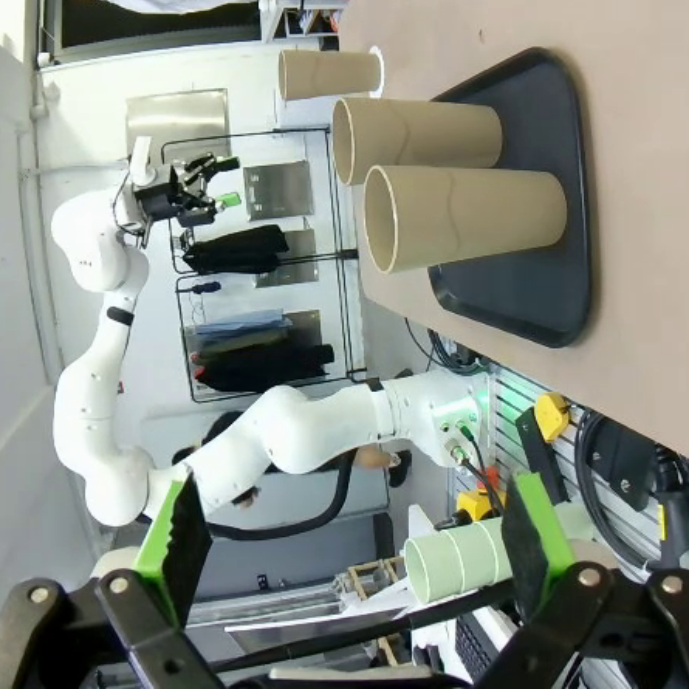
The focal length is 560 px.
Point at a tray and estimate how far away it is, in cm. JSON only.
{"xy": [533, 294], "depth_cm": 51.7}
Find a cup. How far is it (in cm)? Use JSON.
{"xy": [426, 215], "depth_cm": 40.2}
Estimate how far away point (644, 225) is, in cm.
35.4
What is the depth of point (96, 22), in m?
4.015
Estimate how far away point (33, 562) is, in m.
2.893
